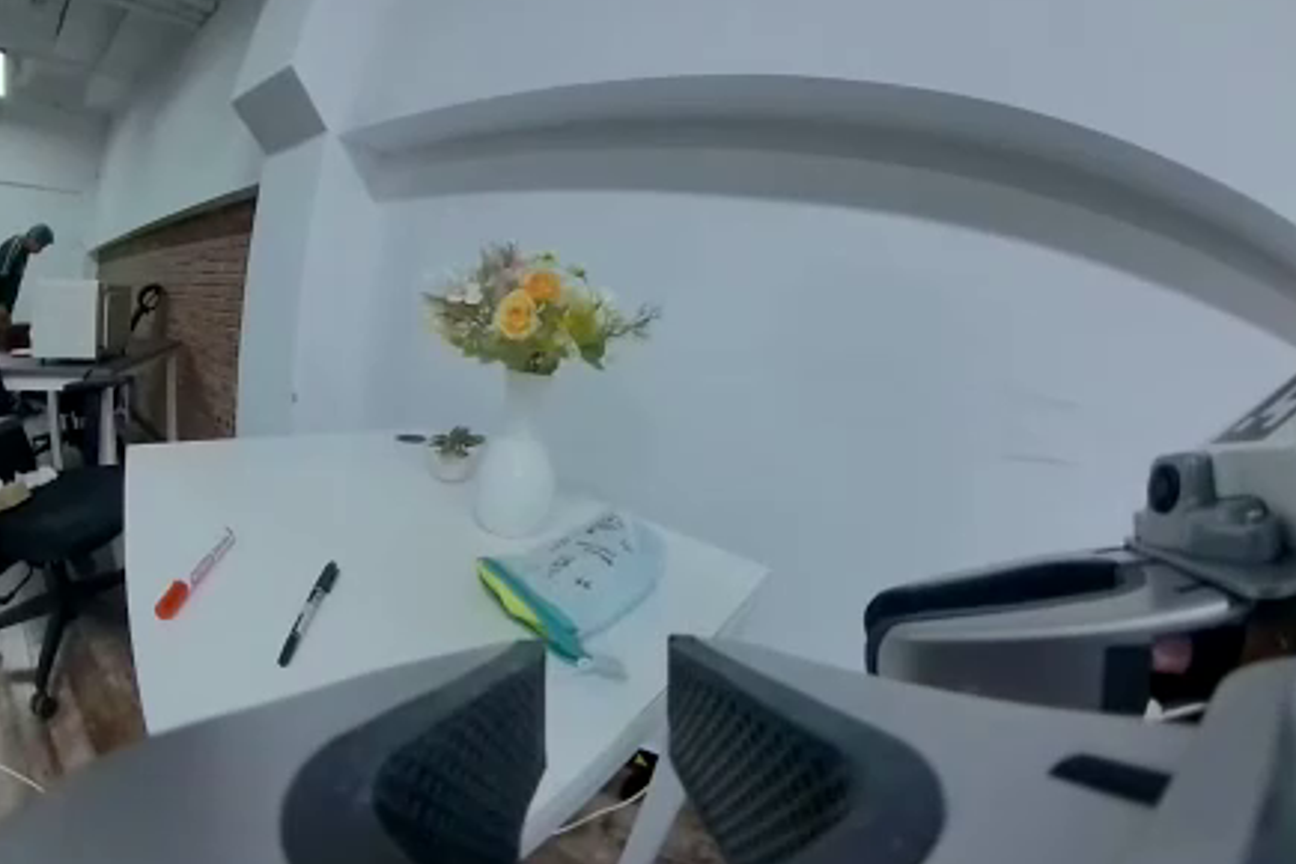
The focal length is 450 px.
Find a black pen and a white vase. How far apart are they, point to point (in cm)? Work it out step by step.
Black pen: at (326, 579), depth ~ 35.7 cm
White vase: at (519, 475), depth ~ 50.7 cm
Gap across the image ~ 17.5 cm
Depth gap = 50.7 - 35.7 = 15.0 cm
Total distance = sqrt(gap across the image**2 + depth gap**2) = sqrt(17.5**2 + 15.0**2) = 23.0 cm
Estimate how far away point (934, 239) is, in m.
0.606
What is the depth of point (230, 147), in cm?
136.5
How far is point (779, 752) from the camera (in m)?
0.067
